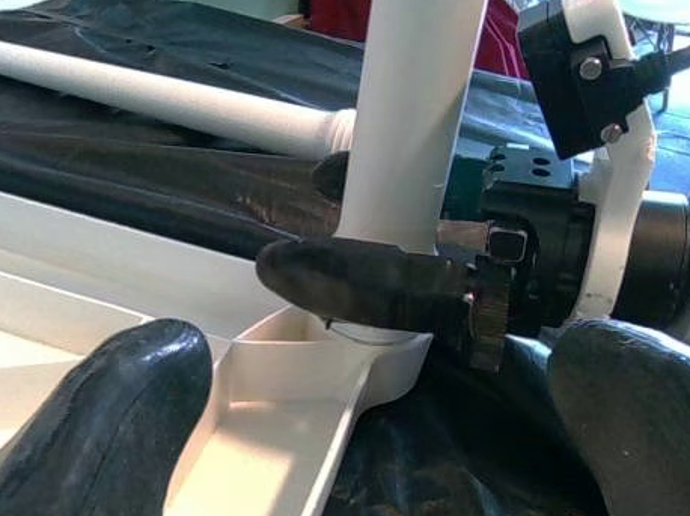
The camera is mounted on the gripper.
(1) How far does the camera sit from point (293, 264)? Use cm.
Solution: 20.1 centimeters
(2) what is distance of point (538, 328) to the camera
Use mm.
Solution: 208 millimeters
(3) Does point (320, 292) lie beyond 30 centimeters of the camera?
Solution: No
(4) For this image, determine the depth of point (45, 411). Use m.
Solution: 0.066 meters
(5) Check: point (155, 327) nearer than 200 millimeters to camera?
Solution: Yes
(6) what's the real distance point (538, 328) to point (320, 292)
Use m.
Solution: 0.074 meters
